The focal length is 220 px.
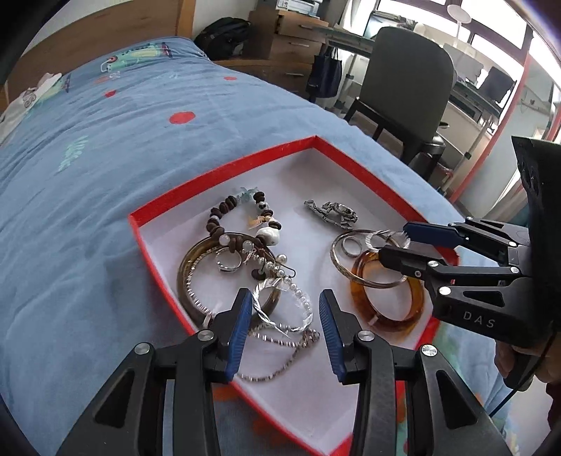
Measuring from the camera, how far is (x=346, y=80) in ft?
4.358

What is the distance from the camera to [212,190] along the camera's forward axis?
173 millimetres

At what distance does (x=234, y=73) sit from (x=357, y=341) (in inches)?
29.74

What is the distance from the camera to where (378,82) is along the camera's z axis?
27.47 inches

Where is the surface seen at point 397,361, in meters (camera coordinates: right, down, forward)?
(0.043, 0.046, 0.064)

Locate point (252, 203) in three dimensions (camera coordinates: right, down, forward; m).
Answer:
(-0.030, -0.032, 0.194)

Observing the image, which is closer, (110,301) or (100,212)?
(110,301)

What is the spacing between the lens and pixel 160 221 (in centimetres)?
14.8

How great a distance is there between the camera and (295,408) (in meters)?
0.108

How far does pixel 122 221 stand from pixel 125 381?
15.5 cm

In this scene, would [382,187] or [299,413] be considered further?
[382,187]

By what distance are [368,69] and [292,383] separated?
3.610 ft

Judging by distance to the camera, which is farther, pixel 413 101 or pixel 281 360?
pixel 413 101

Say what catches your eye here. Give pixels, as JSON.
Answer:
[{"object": "brown bead bracelet", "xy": [222, 210]}, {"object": "pearl strand", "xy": [298, 295]}, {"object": "thin chain", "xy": [277, 373]}, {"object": "twisted silver hoop", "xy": [261, 305]}, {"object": "dark bangle", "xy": [181, 280]}]

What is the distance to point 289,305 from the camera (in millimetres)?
149

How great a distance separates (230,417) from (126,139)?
34.8 centimetres

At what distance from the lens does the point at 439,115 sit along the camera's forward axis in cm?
58.5

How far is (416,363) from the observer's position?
0.197 feet
